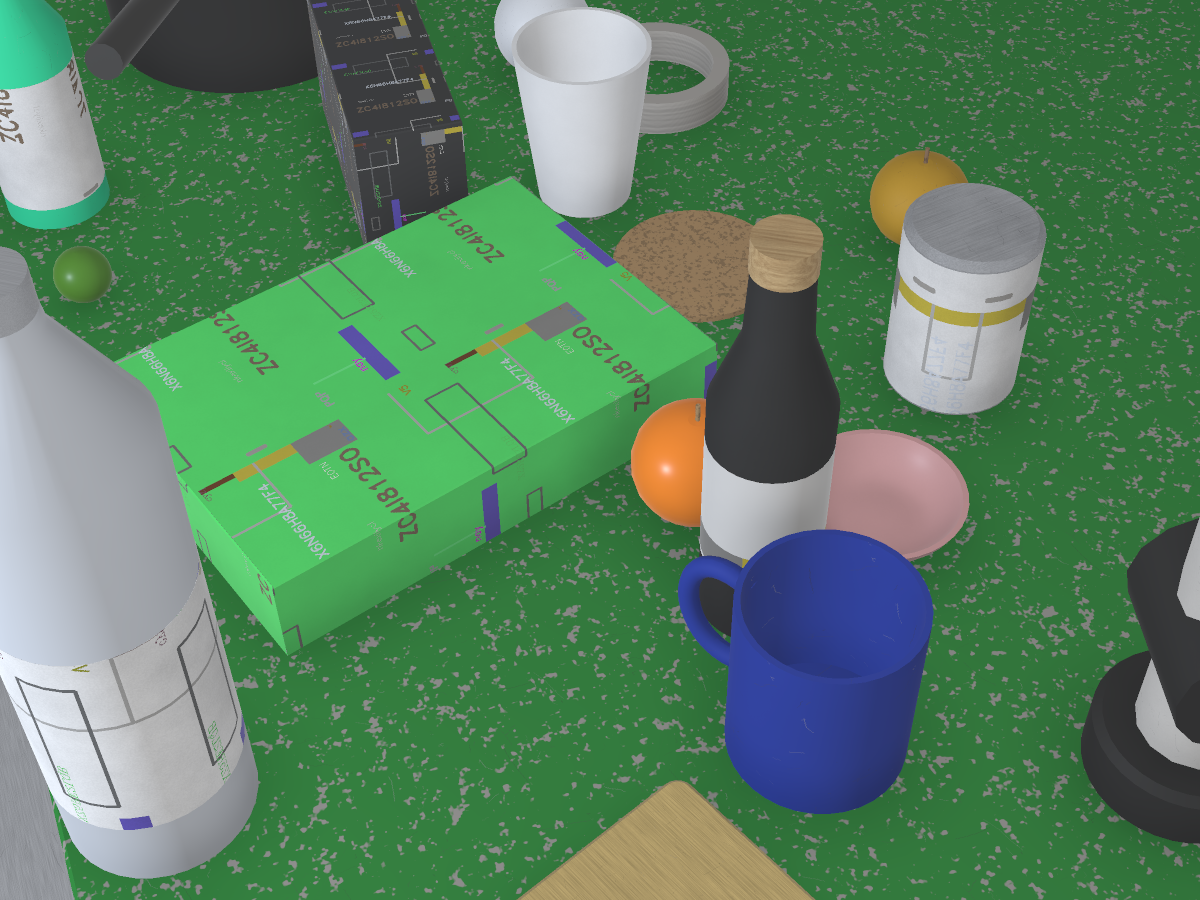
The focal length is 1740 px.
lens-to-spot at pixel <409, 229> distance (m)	1.002
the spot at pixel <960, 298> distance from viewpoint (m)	0.900
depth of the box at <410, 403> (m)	0.902
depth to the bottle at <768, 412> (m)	0.750
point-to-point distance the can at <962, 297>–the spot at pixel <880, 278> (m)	0.151
